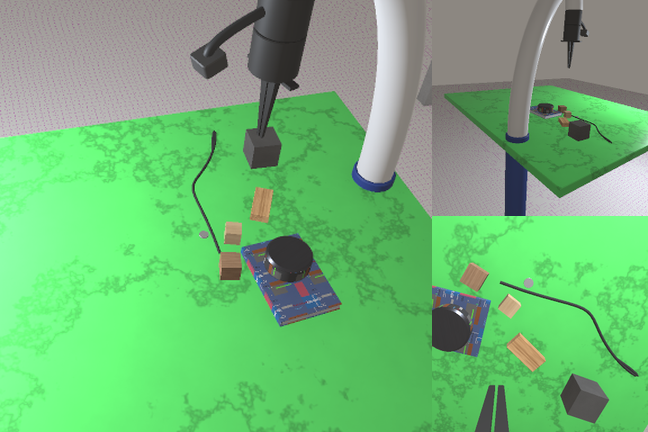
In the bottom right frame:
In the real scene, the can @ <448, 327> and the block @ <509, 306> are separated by 4.6 in, point to point.
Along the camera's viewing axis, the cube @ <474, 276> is 13.7 in out.
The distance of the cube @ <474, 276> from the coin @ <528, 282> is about 4.0 in.
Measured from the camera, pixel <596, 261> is 16.0 in away.
